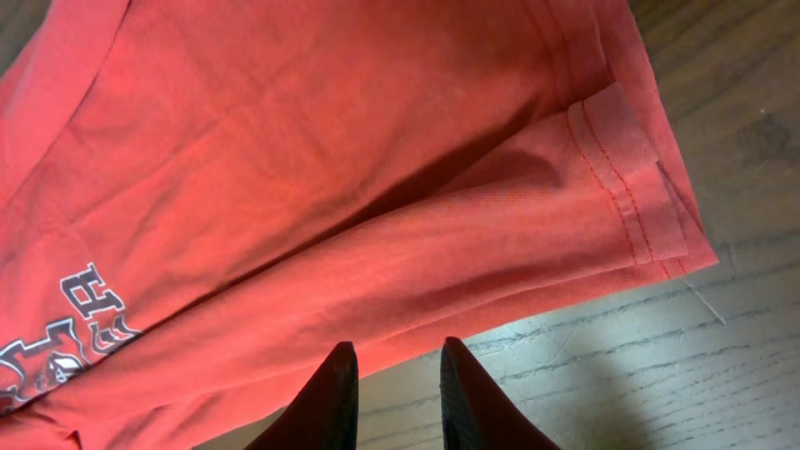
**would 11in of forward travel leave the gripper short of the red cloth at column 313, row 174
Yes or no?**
no

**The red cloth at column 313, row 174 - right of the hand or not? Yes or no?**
no

